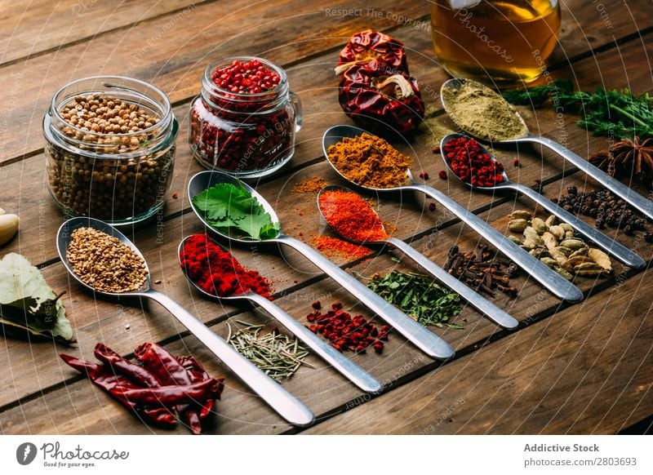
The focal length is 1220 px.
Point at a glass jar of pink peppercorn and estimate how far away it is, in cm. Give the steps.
Pixel: (244, 117)
Edges: (240, 175), (249, 57)
Size in pixels = sqrt((249 - 240)**2 + (175 - 57)**2) = 118 px
Real size ~ 7.8 cm
Depth = focal length * real size / size in pixels = 1220 * 7.8 / 118 = 80.6 cm
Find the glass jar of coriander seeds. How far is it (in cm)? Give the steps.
Pixel: (110, 148)
Edges: (105, 76), (115, 224)
Size in pixels = sqrt((115 - 105)**2 + (224 - 76)**2) = 148 px
Real size ~ 9.2 cm
Depth = focal length * real size / size in pixels = 1220 * 9.2 / 148 = 75.8 cm
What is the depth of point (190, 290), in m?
0.731
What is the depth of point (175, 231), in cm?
77.5
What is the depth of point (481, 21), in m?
0.874
